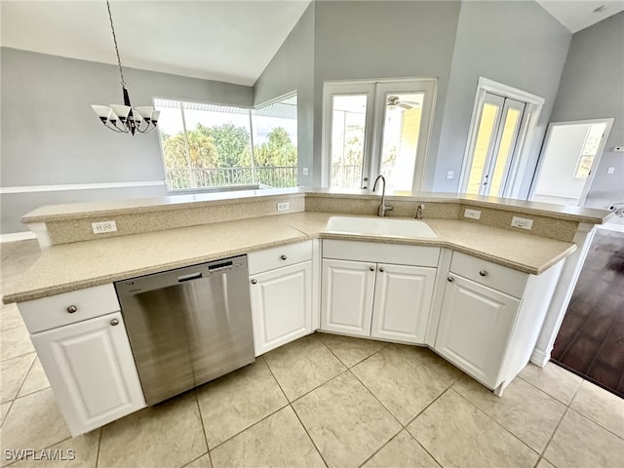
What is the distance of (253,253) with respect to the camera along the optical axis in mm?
1365

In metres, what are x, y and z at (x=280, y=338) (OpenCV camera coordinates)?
(-0.21, 0.71, 1.64)

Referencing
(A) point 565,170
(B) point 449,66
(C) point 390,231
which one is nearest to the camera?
(C) point 390,231

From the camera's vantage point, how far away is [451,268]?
4.83 feet

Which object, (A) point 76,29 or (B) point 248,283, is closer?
(B) point 248,283

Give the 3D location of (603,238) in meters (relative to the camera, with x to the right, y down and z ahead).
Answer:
(5.31, 0.08, 4.42)

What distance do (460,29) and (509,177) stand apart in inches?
108

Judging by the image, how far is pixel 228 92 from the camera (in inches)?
203

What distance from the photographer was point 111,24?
3182 mm

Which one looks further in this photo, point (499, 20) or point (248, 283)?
point (499, 20)

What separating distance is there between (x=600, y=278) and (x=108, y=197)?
738cm

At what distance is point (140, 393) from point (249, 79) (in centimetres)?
560

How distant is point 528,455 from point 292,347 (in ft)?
4.50

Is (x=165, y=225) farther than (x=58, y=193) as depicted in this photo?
No

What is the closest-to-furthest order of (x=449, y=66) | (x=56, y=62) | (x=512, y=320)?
1. (x=512, y=320)
2. (x=449, y=66)
3. (x=56, y=62)

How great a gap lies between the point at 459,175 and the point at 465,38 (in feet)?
5.33

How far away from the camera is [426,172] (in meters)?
3.27

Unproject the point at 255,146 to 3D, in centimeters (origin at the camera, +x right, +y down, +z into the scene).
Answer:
(-133, -207, 575)

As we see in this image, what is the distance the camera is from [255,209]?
1915 mm

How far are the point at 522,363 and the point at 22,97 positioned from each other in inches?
262

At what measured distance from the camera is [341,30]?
9.90 feet

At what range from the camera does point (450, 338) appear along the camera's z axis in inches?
61.5

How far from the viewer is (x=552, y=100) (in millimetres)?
4574
